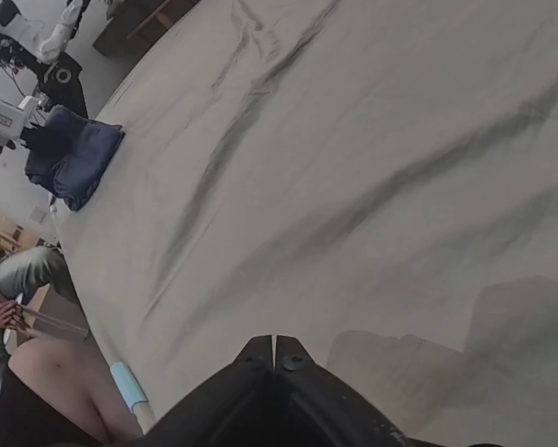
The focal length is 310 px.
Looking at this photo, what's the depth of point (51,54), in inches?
roughly 38.6 in
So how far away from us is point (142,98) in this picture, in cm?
roughly 63.0 cm
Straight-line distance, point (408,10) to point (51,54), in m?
roughly 1.452 m
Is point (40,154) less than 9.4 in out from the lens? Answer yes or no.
no
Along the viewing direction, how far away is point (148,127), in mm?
roughly 483 mm
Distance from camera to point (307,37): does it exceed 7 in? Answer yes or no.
yes
